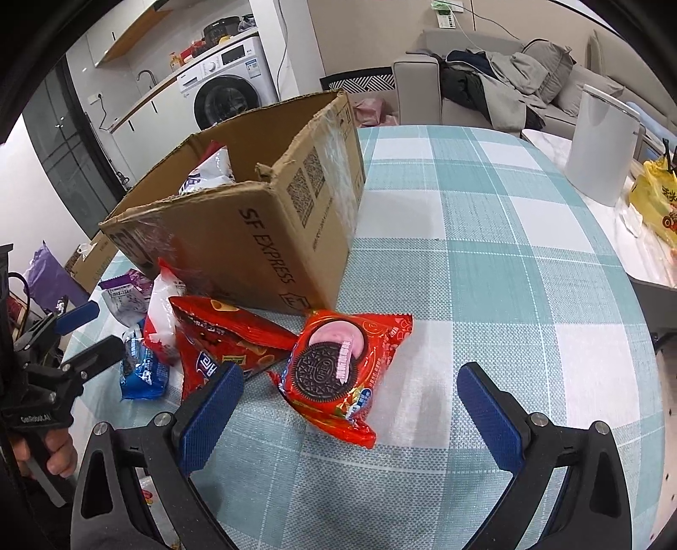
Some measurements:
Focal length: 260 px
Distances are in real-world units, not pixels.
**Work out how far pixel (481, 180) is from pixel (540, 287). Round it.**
16 centimeters

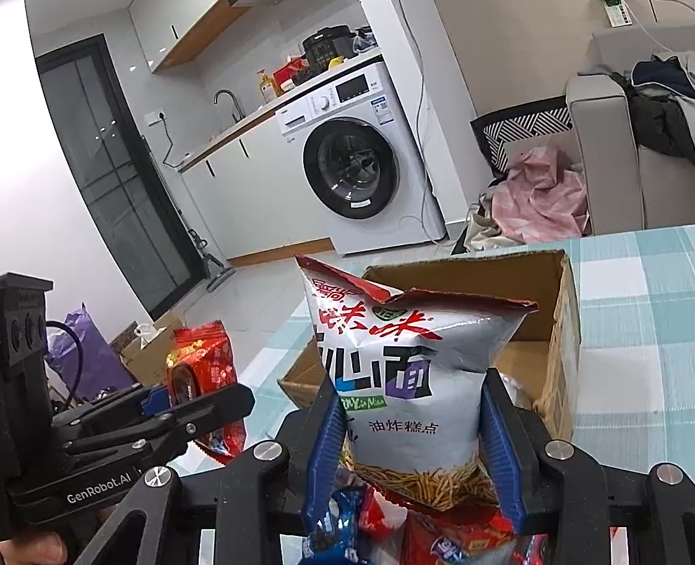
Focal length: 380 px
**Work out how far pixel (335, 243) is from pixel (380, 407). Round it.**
216 centimeters

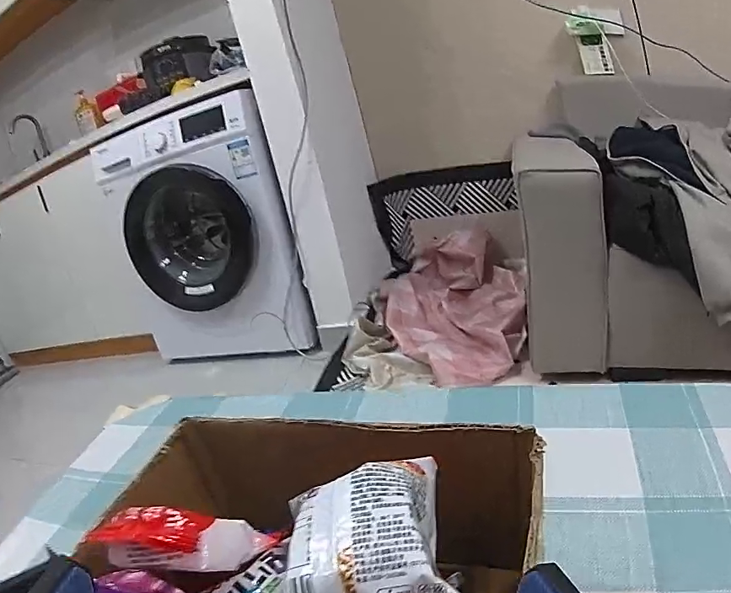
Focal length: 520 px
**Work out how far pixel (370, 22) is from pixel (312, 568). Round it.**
207 centimeters

